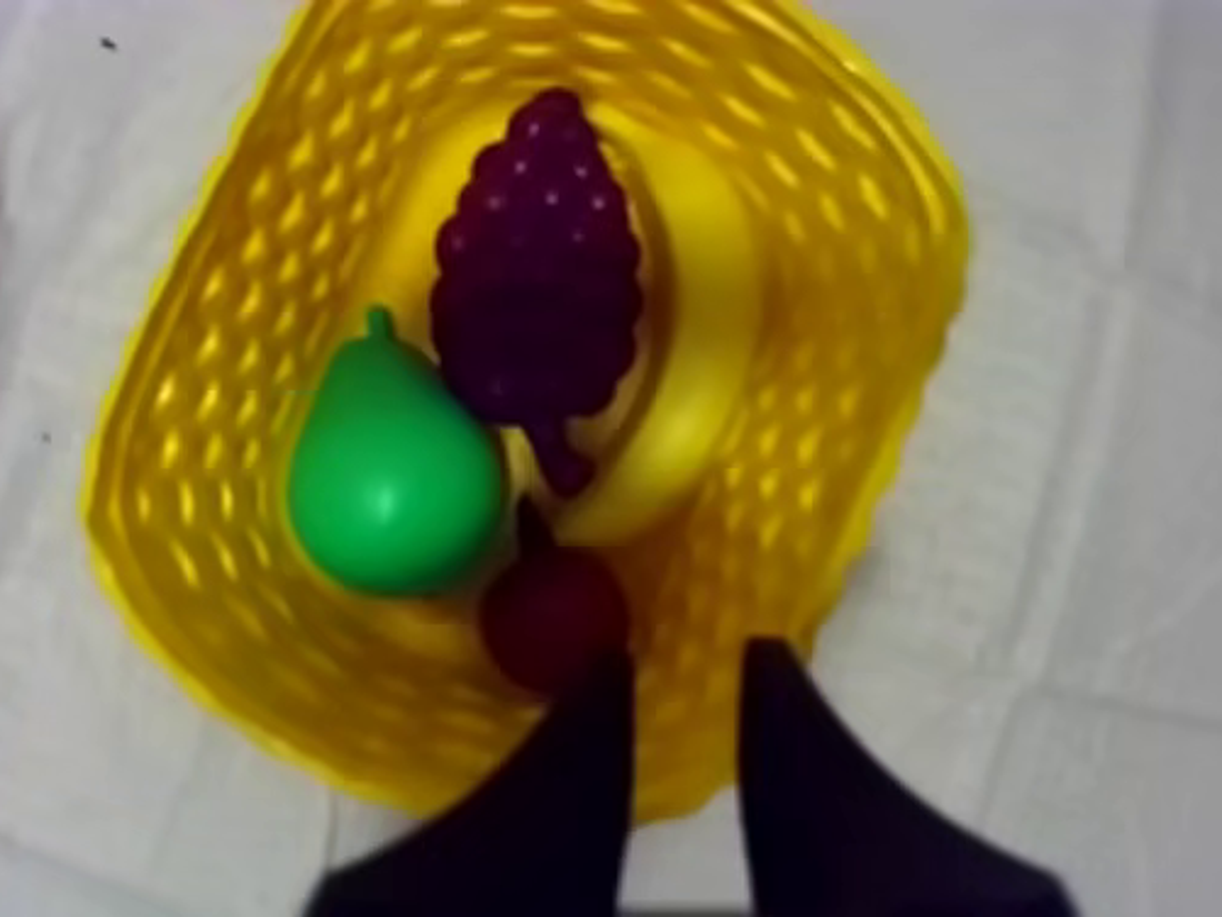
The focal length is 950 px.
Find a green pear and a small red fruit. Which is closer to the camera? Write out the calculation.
Green pear: pixel (389, 476), depth ≈ 23.9 cm
Small red fruit: pixel (554, 615), depth ≈ 26.6 cm
Compare the depths: 23.9 < 26.6
Answer: green pear
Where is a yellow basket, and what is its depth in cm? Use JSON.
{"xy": [876, 267], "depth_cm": 25.3}
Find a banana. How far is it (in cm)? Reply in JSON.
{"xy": [693, 367], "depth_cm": 28.7}
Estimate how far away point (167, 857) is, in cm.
27.3
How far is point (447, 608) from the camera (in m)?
0.271
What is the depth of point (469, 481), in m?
0.250
